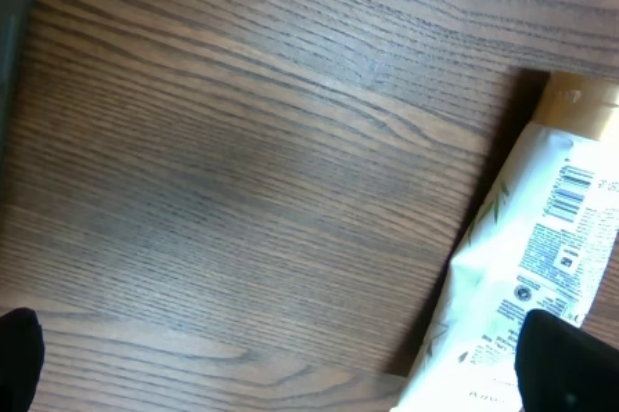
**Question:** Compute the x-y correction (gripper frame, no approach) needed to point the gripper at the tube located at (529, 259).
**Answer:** 13.7 centimeters right and 7.2 centimeters down

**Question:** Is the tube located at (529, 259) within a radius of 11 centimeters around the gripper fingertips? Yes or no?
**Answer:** no

